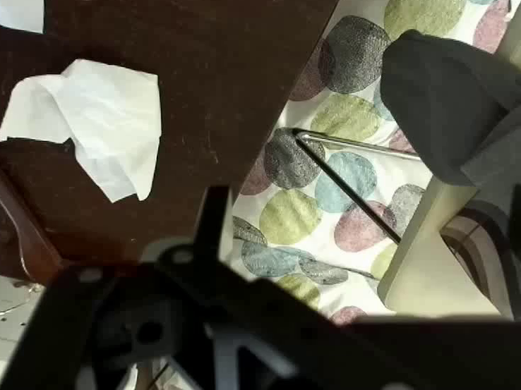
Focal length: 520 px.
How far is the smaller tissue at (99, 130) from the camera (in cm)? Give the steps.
Actual span ≈ 14.1 cm
Edges: (6, 109), (159, 144)
Apparent span = √((159 − 6)² + (144 − 109)²) = 157 px
Depth = focal length × actual span ÷ apparent span = 520 × 14.1 ÷ 157 = 46.7 cm
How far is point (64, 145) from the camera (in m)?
0.533
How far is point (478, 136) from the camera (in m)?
0.474
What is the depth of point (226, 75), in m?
0.508
